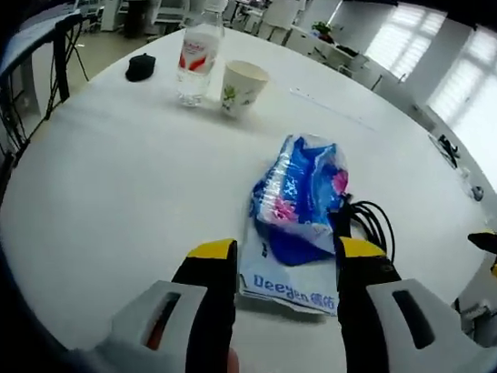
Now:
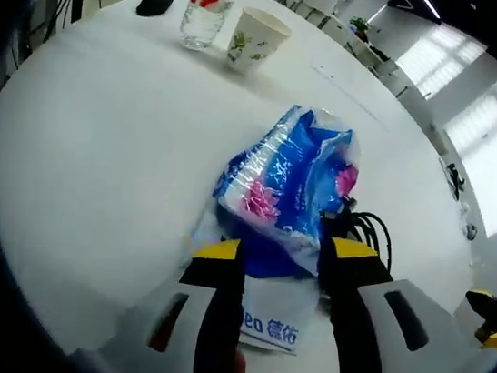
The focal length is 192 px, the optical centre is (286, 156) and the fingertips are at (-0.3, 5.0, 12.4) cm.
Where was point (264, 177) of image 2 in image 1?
[282, 194]
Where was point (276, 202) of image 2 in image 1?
[294, 209]
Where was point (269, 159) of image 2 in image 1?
[281, 181]
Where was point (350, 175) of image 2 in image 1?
[342, 176]
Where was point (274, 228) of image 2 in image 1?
[298, 225]
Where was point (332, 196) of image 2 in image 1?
[333, 196]
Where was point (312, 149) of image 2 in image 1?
[309, 165]
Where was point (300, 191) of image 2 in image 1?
[309, 197]
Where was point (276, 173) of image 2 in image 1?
[289, 189]
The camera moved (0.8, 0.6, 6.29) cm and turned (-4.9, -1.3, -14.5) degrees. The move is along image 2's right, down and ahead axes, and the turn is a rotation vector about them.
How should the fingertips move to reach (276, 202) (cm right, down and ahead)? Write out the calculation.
Match in image 1: (294, 209)
Lens distortion: small
With the camera's turn undone = (294, 209) rotated by (4.9, 1.3, 14.5) degrees = (287, 193)
Disparity in x = 287 - 276 = 11 px
Pixels from centre = 287 - 286 = 1 px
Depth = (focal length · move right - pixels from centre · move ahead) / disparity = (192 · 0.8 - 1 · 6.29) / 11 = (153.6 - 6.29) / 11 = 147.31 / 11 = 13.4 cm
Right of the camera = (x - centre x) · depth / focal length = (276 - 286) · 13.4 / 192 = -0.7 cm
Down from the camera = (y - centre y) · depth / focal length = (202 - 156) · 13.4 / 192 = 3.2 cm
Offset = (right, down, depth) - fingertips = (-0.7, 3.2, 13.4) - (-0.3, 5.0, 12.4) = (-0.4, -1.8, 1.0) cm
Between the fingers? maybe
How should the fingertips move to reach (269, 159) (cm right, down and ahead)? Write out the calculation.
Match in image 1: (281, 181)
Lens distortion: small
With the camera's turn undone = (281, 181) rotated by (4.9, 1.3, 14.5) degrees = (281, 163)
Disparity in x = 281 - 269 = 12 px
Pixels from centre = 281 - 286 = -5 px
Depth = (focal length · move right - pixels from centre · move ahead) / disparity = (192 · 0.8 - (-5) · 6.29) / 12 = (153.6 - (-31.45)) / 12 = 185.05 / 12 = 15.4 cm
Right of the camera = (x - centre x) · depth / focal length = (269 - 286) · 15.4 / 192 = -1.4 cm
Down from the camera = (y - centre y) · depth / focal length = (159 - 156) · 15.4 / 192 = 0.2 cm
Offset = (right, down, depth) - fingertips = (-1.4, 0.2, 15.4) - (-0.3, 5.0, 12.4) = (-1.1, -4.8, 3.0) cm
Between the fingers? no
